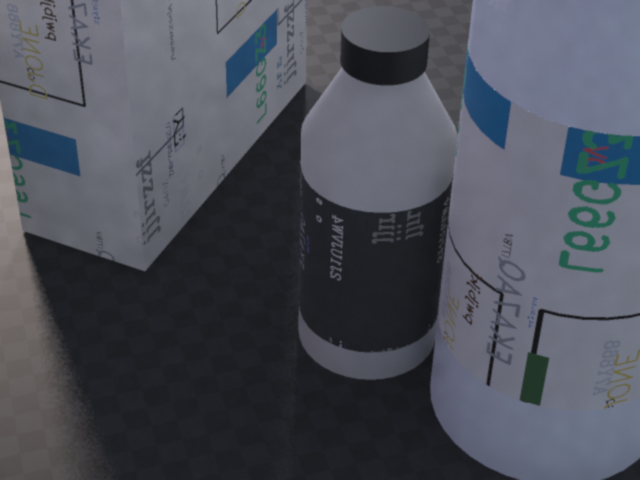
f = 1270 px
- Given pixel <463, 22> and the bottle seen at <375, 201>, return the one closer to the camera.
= bottle seen at <375, 201>
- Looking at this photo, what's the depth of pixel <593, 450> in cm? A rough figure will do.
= 45
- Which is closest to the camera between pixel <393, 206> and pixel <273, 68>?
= pixel <393, 206>
